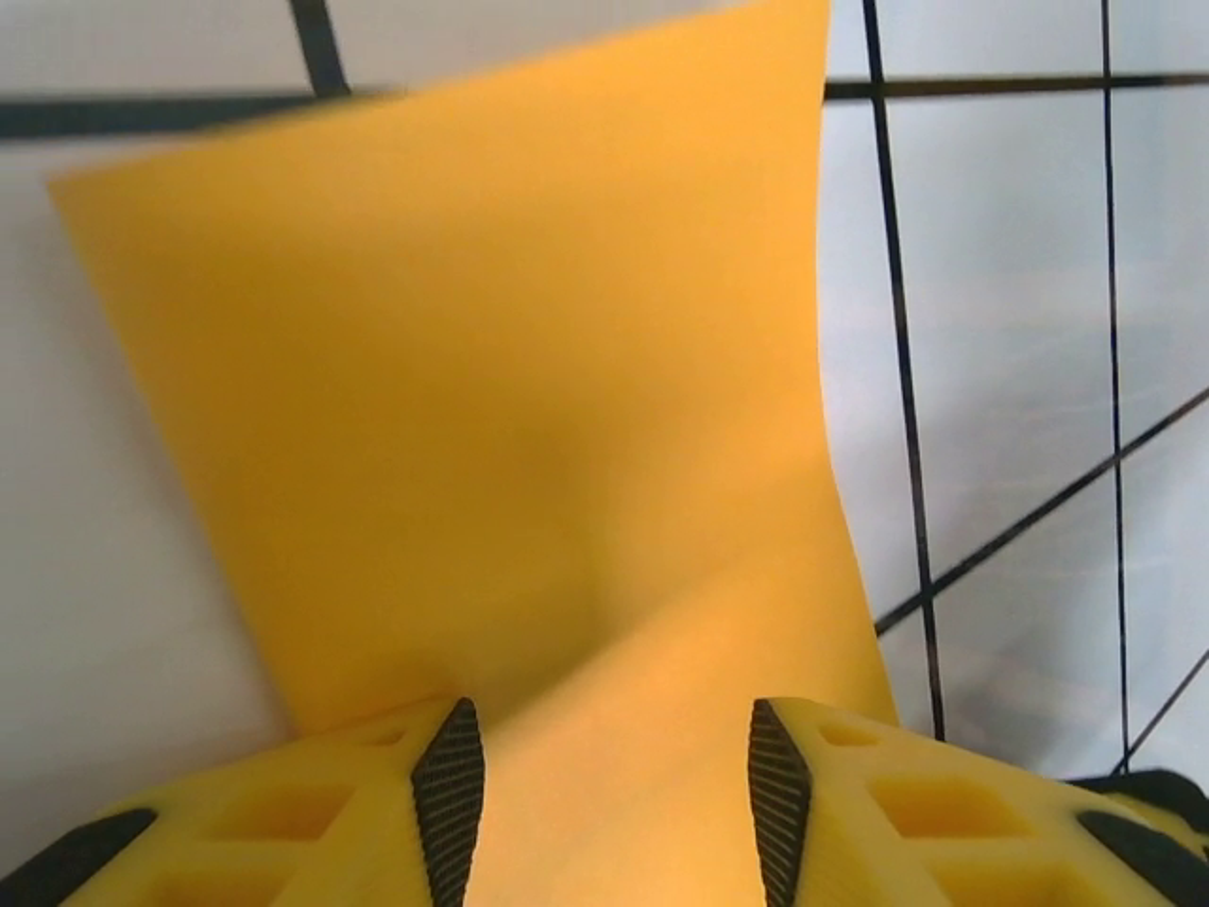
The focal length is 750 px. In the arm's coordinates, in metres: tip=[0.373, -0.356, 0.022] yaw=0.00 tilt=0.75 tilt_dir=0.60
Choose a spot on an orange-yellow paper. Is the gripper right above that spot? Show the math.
Orange-yellow paper: pixel (467, 341)
Spot straight below the gripper: (558, 700)
Offset right in the picture ≈ -0.013 m
Offset up in the picture ≈ 0.048 m
Picture right, in the arm's axes = (cos(yaw), sin(yaw)) = (cos(0.00), sin(0.00)) = (1.000, 0.000)
Picture up, in the arm's axes = (-sin(yaw), cos(yaw)) = (0.000, 1.000)
Move = offset right × picture right + offset up × picture up = -0.013 × (1.000, 0.000) + 0.048 × (0.000, 1.000) = (-0.013, 0.048) m
Target = tip + move = (0.373, -0.356) + (-0.013, 0.048) = (0.360, -0.308) m
Length of the move = √((-0.013)² + 0.048²) = 0.050 m
Lined up (within 0.02 m)? 0.050 ≥ 0.02, so no
